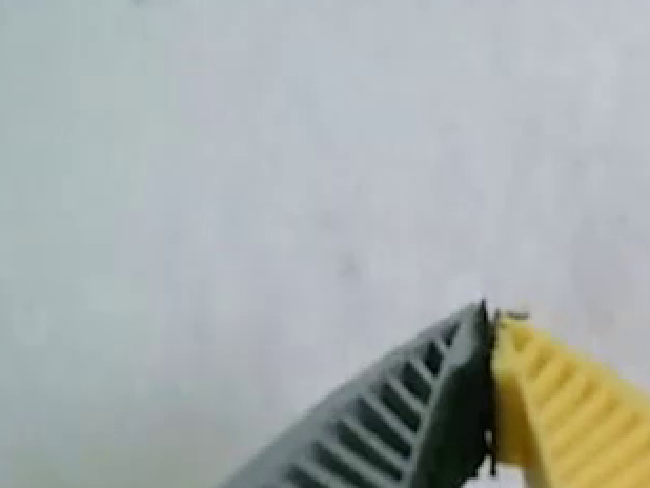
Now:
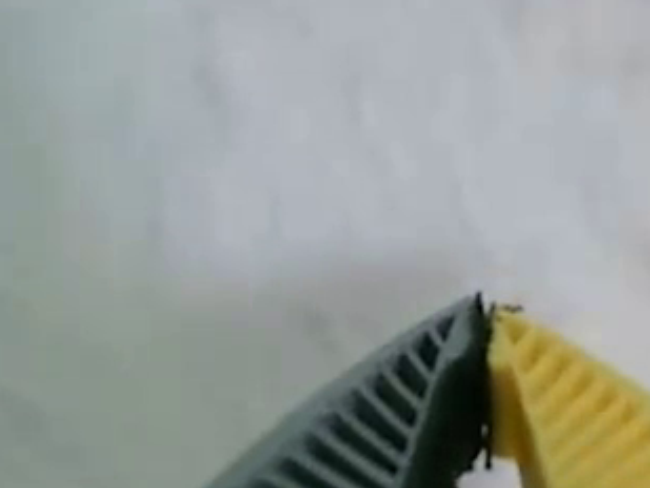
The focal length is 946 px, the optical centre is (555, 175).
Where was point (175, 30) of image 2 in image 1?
hidden
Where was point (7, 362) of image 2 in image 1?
out of view
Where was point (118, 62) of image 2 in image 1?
hidden
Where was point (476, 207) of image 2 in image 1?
out of view
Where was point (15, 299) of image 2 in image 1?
out of view
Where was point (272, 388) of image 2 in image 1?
out of view
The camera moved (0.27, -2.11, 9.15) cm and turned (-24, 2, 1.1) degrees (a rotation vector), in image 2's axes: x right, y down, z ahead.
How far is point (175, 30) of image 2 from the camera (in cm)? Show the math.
In image 1: hidden, so can't triangulate
Estimated depth ≈ 15.1 cm
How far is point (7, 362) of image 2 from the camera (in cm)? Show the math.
In image 1: out of view, so can't triangulate
Estimated depth ≈ 14.4 cm
